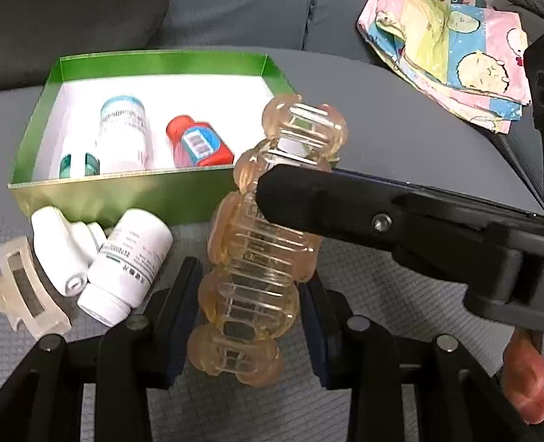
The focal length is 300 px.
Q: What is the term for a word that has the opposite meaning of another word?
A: Such a word is called an antonym.
Q: what is distance of the white bottle near (122, 135) to the camera
A: 0.234m
Q: depth from camera for the point near (56, 12)
A: 0.260m
Q: Measure the surface at (451, 183) to the amber translucent hair clip near (258, 257), straight line.
A: 0.457m
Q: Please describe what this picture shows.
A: A black gripper is positioned around a translucent amber object with rounded segments above a dark grey surface, with a green-rimmed container, several small white items and a colourful patterned cloth nearby.
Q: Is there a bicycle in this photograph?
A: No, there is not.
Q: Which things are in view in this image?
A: In view are a translucent amber object, a green-rimmed container, small white and red items, a patterned cloth, a black gripper and part of a hand.
Q: The patterned cloth near (448, 47) is further than the surface at (241, 79) by how much?
A: 0.309m
